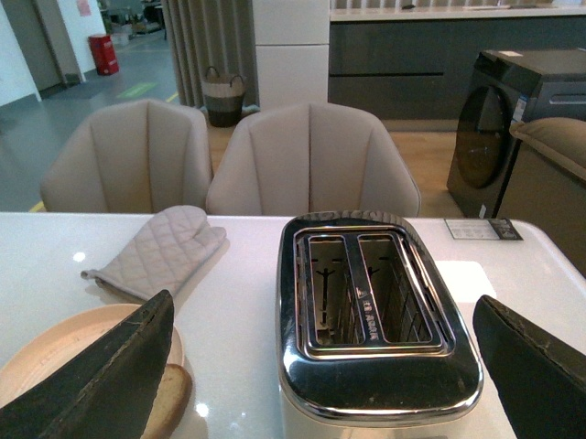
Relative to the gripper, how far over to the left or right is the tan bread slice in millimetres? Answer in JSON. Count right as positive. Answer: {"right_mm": -136}
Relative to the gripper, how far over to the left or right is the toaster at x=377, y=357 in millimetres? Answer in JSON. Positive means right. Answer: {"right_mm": 54}
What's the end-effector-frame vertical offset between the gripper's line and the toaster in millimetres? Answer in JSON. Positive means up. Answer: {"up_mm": -150}
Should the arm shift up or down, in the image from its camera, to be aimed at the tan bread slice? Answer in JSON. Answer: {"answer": "down"}
